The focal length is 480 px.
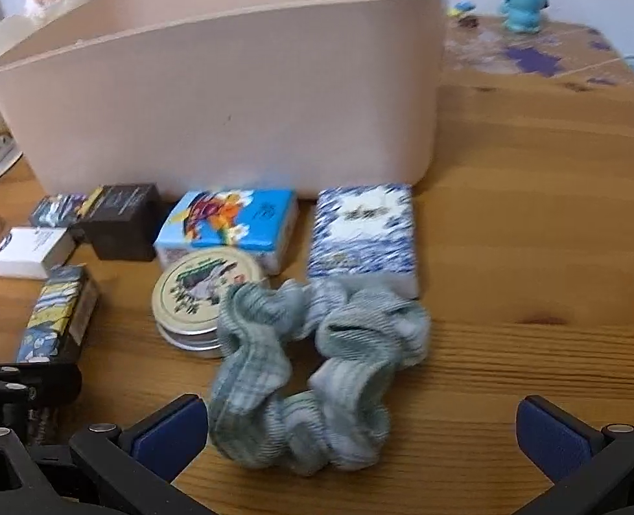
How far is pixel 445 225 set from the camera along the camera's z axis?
0.814 ft

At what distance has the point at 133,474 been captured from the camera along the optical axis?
0.07 meters

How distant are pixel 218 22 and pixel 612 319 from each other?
0.22 metres

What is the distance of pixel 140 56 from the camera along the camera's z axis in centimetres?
20.9

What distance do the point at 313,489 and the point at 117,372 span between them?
10.9cm

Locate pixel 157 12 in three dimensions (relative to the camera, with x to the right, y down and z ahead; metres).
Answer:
(-0.150, -0.221, 0.382)

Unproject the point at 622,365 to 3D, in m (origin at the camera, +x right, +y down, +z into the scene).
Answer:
(0.128, 0.045, 0.171)

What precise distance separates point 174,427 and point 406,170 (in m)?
0.18

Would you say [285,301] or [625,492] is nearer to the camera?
[625,492]

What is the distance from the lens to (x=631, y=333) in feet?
0.59

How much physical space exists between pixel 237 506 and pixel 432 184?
202mm

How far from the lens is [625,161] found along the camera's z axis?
0.894ft

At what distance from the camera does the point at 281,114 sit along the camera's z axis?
22.4 cm

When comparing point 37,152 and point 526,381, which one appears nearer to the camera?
point 526,381

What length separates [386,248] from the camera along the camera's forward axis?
8.25 inches

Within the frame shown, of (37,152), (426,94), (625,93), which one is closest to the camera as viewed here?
(426,94)

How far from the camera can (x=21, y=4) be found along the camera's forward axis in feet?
1.89

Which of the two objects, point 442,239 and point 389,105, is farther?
point 442,239

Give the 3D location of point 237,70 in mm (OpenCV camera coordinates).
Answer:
(-38, -86, 209)

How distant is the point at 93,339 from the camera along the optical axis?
0.23 meters

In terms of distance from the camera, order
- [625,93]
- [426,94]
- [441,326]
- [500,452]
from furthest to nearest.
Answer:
[625,93]
[426,94]
[441,326]
[500,452]

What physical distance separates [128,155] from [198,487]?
0.18 metres

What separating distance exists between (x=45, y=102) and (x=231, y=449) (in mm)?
219
